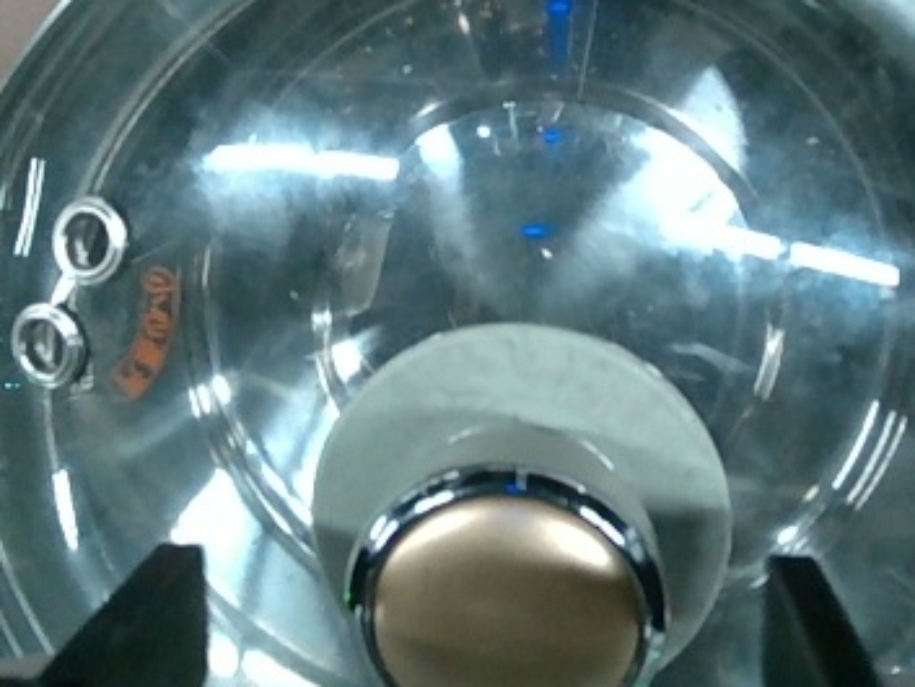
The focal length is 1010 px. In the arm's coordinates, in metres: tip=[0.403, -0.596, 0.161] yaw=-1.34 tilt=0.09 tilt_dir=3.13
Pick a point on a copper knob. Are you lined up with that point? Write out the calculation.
Copper knob: at (506, 607)
Going straight down, the gripper lands at: (486, 611)
Offset right in the picture: about 0.006 m
Offset up in the picture: about 0.018 m
Picture right, in the arm's axes = (cos(yaw), sin(yaw)) = (cos(-1.34), sin(-1.34)) = (0.229, -0.973)
Picture up, in the arm's axes = (-sin(yaw), cos(yaw)) = (0.973, 0.229)
Move = offset right * picture right + offset up * picture up = 0.006 * (0.229, -0.973) + 0.018 * (0.973, 0.229) = (0.019, -0.002) m
New position = tip + move = (0.403, -0.596) + (0.019, -0.002) = (0.422, -0.598) m
Distance to move = sqrt(0.019^2 + (-0.002)^2) = 0.019 m
Lined up (within 0.02 m)? 0.019 < 0.02, so yes
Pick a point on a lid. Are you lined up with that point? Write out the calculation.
Lid: at (571, 172)
Going straight down, the gripper lands at: (486, 611)
Offset right in the picture: about 0.015 m
Offset up in the picture: about 0.067 m
Picture right, in the arm's axes = (cos(yaw), sin(yaw)) = (cos(-1.34), sin(-1.34)) = (0.229, -0.973)
Picture up, in the arm's axes = (-sin(yaw), cos(yaw)) = (0.973, 0.229)
Move = offset right * picture right + offset up * picture up = 0.015 * (0.229, -0.973) + 0.067 * (0.973, 0.229) = (0.069, 0.001) m
New position = tip + move = (0.403, -0.596) + (0.069, 0.001) = (0.472, -0.595) m
Distance to move = sqrt(0.069^2 + 0.001^2) = 0.069 m
Lined up (within 0.02 m)? 0.069 >= 0.02, so no
